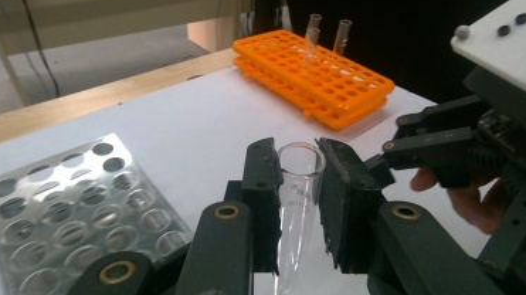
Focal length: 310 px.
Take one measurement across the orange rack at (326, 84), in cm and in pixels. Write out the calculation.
Real span ~ 24.9 cm
Edges: (234, 43), (375, 110)
Span in the image = sqrt((375 - 234)**2 + (110 - 43)**2) = 156 px
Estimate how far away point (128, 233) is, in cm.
20.0
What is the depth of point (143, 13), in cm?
145.7
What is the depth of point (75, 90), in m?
1.700
